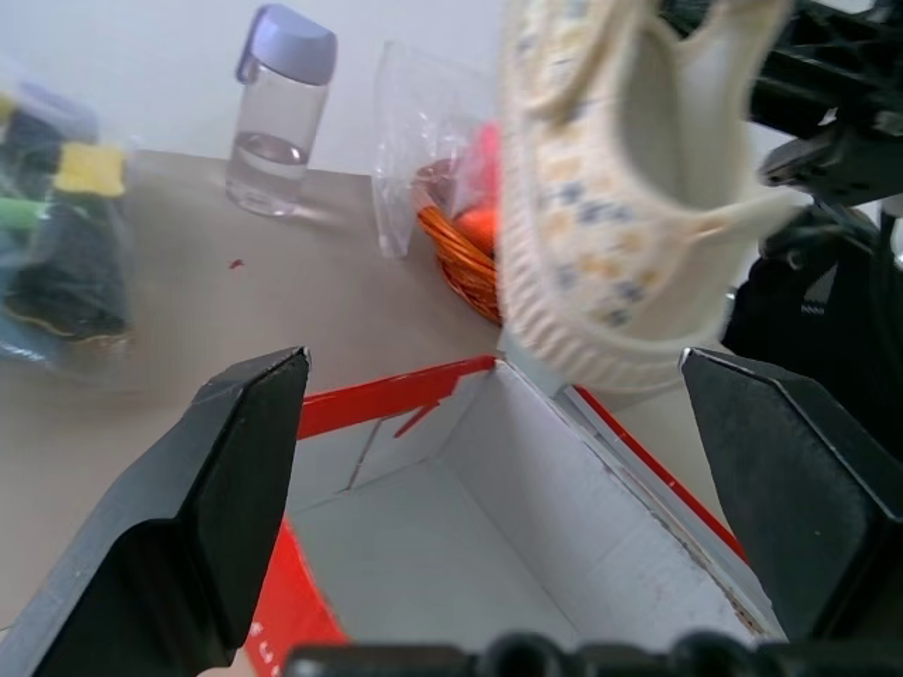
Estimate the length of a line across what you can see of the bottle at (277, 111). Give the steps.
Real size: about 5.9 cm
Edges: (241, 102), (319, 122)
Size in pixels = sqrt((319 - 241)^2 + (122 - 102)^2) = 81 px
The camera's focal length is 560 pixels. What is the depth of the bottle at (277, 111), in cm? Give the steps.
Depth = focal length * real size / size in pixels = 560 * 5.9 / 81 = 40.8 cm
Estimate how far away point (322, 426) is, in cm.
24.0
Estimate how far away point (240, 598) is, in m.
0.071
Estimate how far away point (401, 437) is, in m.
0.291
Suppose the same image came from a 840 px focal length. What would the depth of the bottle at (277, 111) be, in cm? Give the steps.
Depth = focal length * real size / size in pixels = 840 * 5.9 / 81 = 61.2 cm
